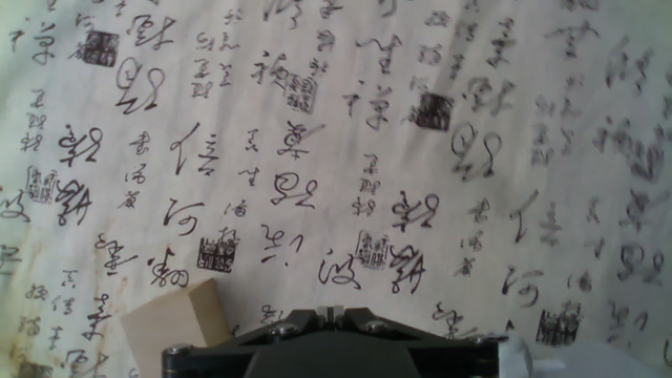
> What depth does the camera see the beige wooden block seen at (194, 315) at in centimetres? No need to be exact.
36 centimetres.
